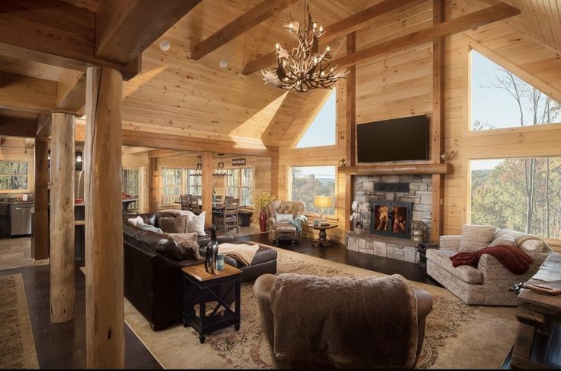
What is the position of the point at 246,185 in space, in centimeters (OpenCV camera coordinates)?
(-120, -1, 1055)

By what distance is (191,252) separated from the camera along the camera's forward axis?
3.32 metres

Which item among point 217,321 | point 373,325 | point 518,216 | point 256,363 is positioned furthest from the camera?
point 518,216

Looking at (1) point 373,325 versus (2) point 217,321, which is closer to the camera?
(1) point 373,325

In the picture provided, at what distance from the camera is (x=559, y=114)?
15.0 ft

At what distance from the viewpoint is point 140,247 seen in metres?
3.40

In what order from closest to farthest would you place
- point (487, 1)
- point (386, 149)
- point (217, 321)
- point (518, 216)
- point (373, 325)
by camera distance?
point (373, 325) → point (217, 321) → point (487, 1) → point (518, 216) → point (386, 149)

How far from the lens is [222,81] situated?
20.2 feet

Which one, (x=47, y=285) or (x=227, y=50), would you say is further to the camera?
(x=227, y=50)

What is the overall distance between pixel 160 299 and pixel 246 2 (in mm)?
4901

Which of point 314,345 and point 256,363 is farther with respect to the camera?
point 256,363

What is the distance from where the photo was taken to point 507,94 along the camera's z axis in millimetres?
5102

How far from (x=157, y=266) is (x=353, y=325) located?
211cm

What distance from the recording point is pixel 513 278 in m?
3.57

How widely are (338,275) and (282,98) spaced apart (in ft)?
15.0

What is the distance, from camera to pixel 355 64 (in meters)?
6.90

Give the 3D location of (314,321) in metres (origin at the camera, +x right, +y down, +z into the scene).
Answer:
(0.20, 0.77, 1.72)

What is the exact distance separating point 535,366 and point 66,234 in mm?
4213

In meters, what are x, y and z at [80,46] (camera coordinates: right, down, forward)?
(-1.26, -0.88, 1.90)

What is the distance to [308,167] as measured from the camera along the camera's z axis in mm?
8305

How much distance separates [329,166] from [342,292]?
6206 mm

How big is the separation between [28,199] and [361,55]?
8.99m

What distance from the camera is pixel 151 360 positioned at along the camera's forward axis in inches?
98.2
